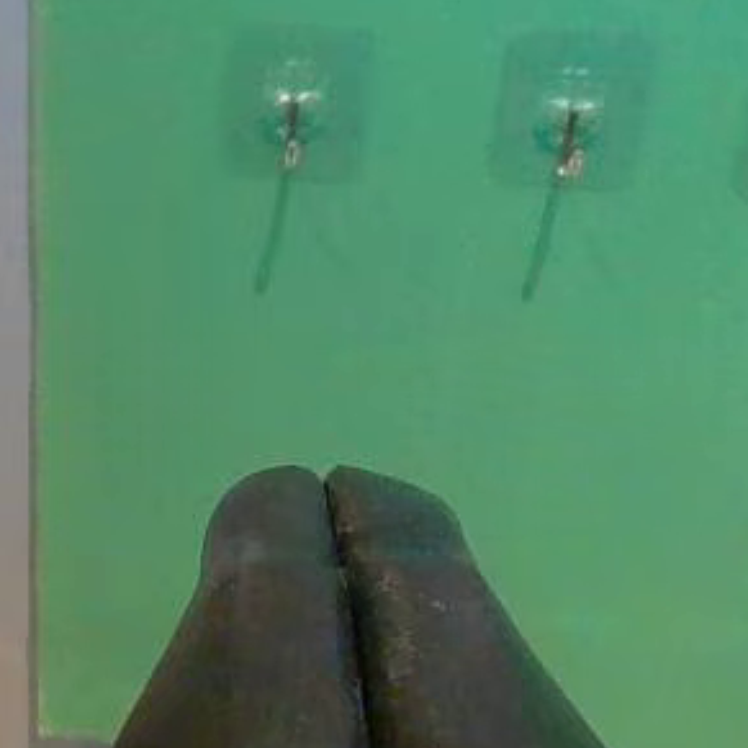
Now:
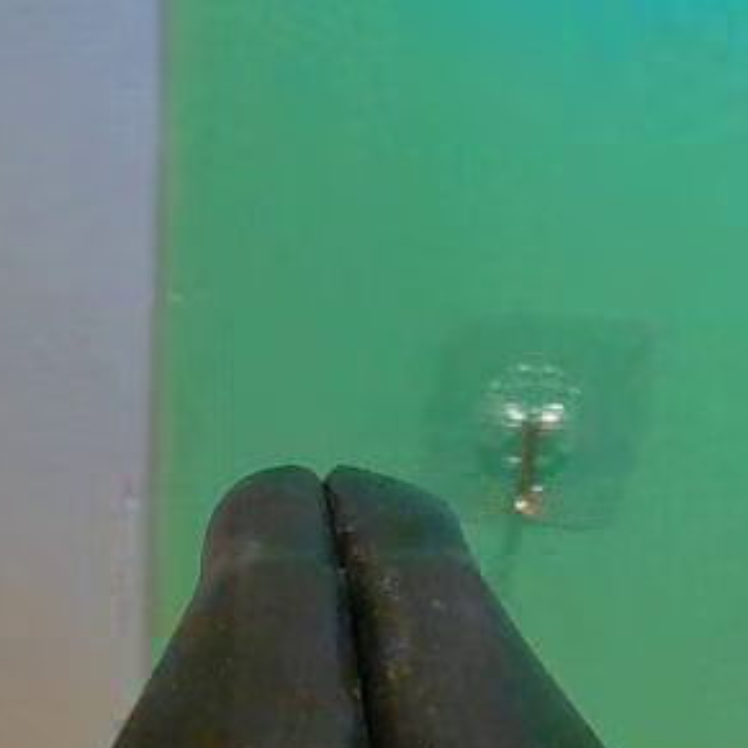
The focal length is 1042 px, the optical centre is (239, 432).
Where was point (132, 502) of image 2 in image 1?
[21, 167]
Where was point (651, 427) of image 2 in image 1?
[375, 107]
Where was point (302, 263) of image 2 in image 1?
out of view
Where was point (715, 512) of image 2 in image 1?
[419, 169]
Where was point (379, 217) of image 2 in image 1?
out of view
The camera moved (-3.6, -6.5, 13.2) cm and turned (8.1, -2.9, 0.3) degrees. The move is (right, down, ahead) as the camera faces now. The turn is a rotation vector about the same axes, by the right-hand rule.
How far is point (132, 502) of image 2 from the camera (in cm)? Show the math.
Match in image 1: (21, 167)
Lens distortion: small
With the camera's turn undone = (21, 167) rotated by (-8.1, 2.9, -0.3) degrees = (79, 322)
Disparity in y = 322 - 502 = -180 px
Pixels from centre = 322 - 432 = -110 px
Depth = (focal length * move down - pixels from centre * move ahead) / disparity = (1042 * (-6.5) - (-110) * 13.2) / (-180) = (-6773 - (-1452)) / (-180) = -5321 / (-180) = 29.6 cm
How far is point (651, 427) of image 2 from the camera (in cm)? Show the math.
Match in image 1: (375, 107)
Lens distortion: small
With the camera's turn undone = (375, 107) rotated by (-8.1, 2.9, -0.3) degrees = (422, 260)
Disparity in x = 422 - 651 = -229 px
Pixels from centre = 422 - 239 = 183 px
Depth = (focal length * move right - pixels from centre * move ahead) / disparity = (1042 * (-3.6) - 183 * 13.2) / (-229) = (-3751.2 - 2415.6) / (-229) = -6166.8 / (-229) = 26.9 cm
